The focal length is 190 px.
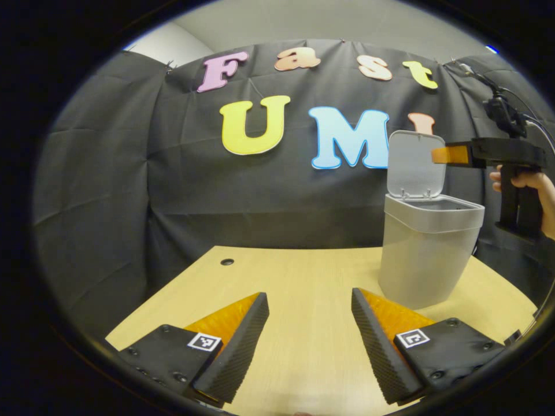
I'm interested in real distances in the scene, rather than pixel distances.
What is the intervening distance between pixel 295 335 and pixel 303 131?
2.678 feet

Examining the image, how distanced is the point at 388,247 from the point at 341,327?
27.2 cm

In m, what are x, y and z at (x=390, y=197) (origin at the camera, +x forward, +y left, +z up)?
(0.407, -0.285, 0.032)

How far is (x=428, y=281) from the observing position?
28.5 cm

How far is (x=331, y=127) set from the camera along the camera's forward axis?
698 mm

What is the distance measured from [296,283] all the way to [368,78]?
1094 millimetres

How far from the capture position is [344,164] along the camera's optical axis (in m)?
0.724

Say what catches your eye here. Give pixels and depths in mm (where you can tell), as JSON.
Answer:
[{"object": "grey desktop bin", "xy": [429, 254], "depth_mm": 273}, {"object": "wooden table", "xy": [295, 272], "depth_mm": 612}, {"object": "cable", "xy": [549, 139]}]

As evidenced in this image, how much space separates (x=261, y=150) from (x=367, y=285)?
0.725 metres

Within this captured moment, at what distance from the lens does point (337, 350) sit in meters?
0.258

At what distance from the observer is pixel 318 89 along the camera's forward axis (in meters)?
0.688

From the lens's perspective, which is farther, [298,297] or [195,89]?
[195,89]

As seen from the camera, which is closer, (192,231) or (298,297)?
(298,297)

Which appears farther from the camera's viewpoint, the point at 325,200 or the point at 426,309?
the point at 325,200

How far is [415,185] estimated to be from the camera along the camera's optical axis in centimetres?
41.4

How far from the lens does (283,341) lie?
308 mm

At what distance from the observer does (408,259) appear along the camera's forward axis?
0.313 metres

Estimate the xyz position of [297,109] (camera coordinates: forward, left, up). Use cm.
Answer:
(71.8, -7.2, 50.2)
